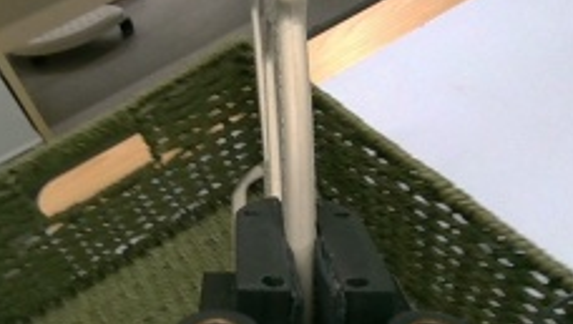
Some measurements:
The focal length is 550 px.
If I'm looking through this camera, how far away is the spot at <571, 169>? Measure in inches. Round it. 16 in.
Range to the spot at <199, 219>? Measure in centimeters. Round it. 41 cm.
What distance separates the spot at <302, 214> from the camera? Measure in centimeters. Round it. 9 cm.
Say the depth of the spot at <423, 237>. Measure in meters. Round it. 0.29 m.
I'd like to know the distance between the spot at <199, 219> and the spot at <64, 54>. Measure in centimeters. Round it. 170 cm.
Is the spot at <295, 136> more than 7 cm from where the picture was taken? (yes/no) Yes.
